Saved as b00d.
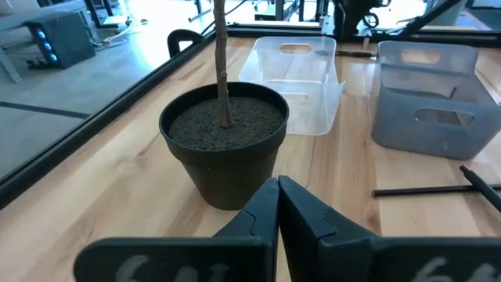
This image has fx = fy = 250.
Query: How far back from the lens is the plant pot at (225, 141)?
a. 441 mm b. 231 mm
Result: b
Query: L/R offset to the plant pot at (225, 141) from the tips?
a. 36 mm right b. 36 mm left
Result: b
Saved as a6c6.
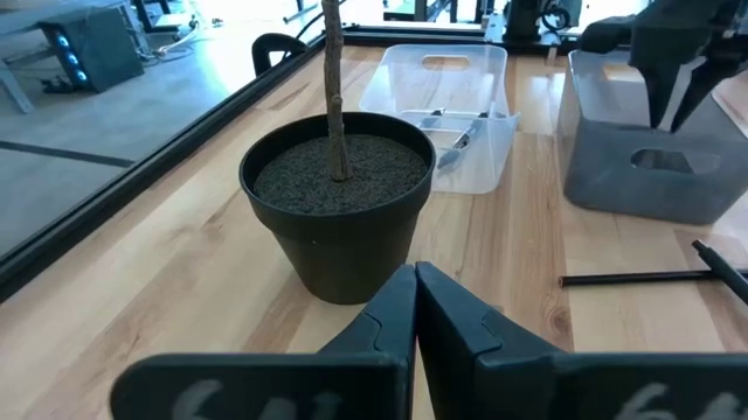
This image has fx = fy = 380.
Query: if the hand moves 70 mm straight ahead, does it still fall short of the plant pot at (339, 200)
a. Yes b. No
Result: a
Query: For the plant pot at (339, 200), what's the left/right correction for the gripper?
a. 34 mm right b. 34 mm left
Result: b
